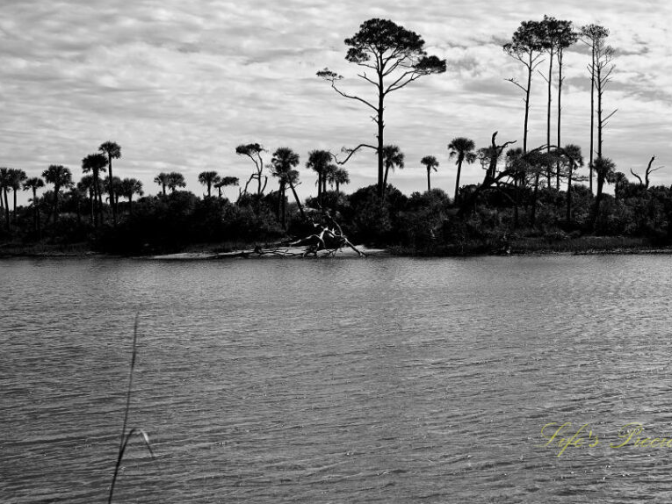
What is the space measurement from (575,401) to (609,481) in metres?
3.55

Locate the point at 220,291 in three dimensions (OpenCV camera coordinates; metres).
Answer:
(-4.86, 1.69, 32.92)

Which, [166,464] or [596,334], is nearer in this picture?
[166,464]

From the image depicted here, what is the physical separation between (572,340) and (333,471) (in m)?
10.6

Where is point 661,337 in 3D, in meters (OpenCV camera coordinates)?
(7.77, 2.05, 18.21)

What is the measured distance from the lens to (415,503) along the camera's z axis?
26.6 ft

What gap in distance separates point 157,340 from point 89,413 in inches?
292

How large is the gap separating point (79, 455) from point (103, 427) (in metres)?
1.33

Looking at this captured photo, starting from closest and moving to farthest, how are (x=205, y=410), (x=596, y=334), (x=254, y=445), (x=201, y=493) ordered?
(x=201, y=493), (x=254, y=445), (x=205, y=410), (x=596, y=334)

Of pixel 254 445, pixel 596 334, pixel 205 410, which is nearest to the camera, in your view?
pixel 254 445

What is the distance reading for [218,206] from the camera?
7044 cm

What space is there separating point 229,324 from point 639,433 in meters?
14.1

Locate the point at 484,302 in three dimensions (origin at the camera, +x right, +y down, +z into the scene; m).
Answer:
(5.15, 1.75, 26.62)

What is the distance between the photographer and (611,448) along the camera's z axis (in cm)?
968

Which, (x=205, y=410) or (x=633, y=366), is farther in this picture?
(x=633, y=366)

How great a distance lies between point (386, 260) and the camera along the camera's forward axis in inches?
2178

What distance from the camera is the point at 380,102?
63.8 meters

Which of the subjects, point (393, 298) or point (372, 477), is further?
point (393, 298)

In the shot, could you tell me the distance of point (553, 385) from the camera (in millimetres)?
13136

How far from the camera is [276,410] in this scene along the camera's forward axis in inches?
473

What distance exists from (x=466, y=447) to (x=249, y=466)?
2.75m

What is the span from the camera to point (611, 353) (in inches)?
638

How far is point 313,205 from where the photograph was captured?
7063 centimetres
